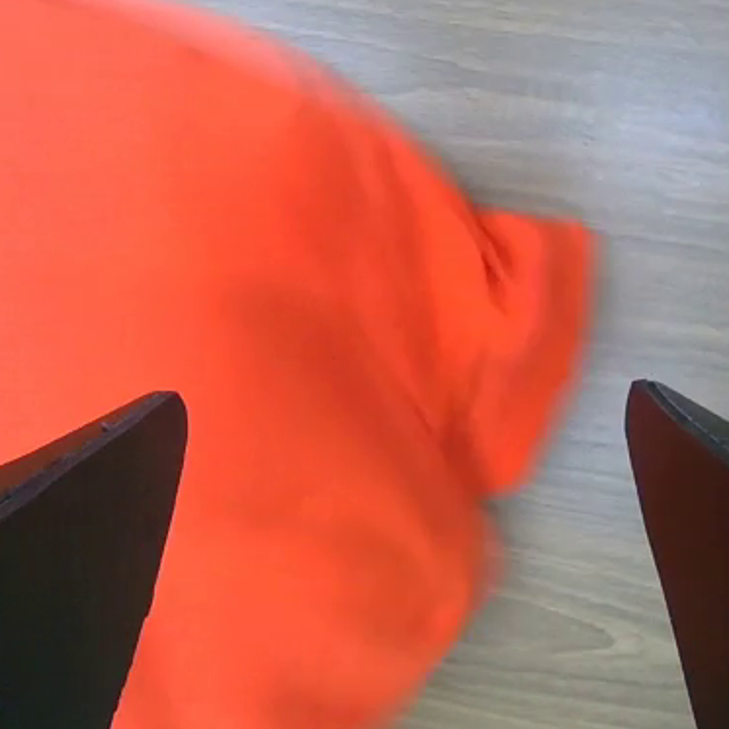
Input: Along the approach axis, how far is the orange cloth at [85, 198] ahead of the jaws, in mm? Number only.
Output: 151
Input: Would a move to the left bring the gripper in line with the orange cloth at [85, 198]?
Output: yes
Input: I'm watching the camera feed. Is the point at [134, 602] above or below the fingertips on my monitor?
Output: below
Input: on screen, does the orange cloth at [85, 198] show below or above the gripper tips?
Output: above
